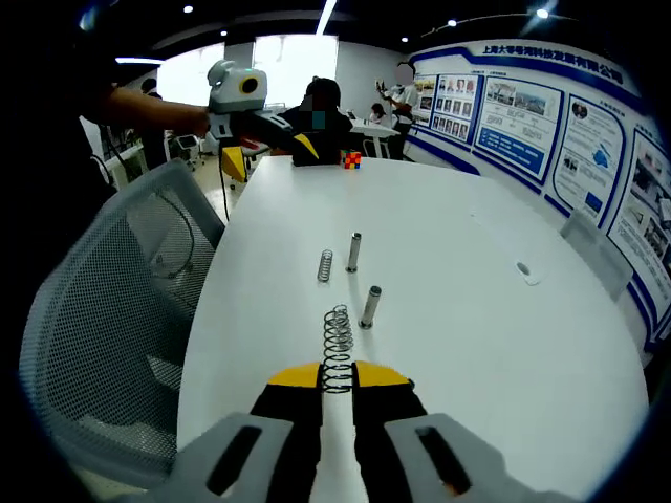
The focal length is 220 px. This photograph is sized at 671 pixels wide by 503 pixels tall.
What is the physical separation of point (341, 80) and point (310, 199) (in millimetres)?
4580

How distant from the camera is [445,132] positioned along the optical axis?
9.021ft

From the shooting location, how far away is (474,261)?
0.359 m

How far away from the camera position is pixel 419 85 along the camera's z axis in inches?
119.43

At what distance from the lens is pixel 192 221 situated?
1.054 feet

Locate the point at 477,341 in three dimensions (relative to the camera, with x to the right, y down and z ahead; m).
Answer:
(0.177, 0.105, 0.230)

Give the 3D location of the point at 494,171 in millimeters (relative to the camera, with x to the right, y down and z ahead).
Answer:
(1839, -1047, 2002)

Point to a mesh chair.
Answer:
[116, 315]

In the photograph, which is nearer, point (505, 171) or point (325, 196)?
point (325, 196)

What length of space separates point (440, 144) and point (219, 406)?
3815 millimetres

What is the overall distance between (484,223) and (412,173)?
1.138 ft

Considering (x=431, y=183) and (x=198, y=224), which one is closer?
(x=198, y=224)

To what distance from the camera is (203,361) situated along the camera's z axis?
184 mm

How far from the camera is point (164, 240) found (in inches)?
10.13

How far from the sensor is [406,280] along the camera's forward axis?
307mm

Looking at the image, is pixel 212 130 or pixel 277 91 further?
pixel 277 91

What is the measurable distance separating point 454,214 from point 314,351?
48.0cm

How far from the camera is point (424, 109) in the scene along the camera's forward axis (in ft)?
10.242
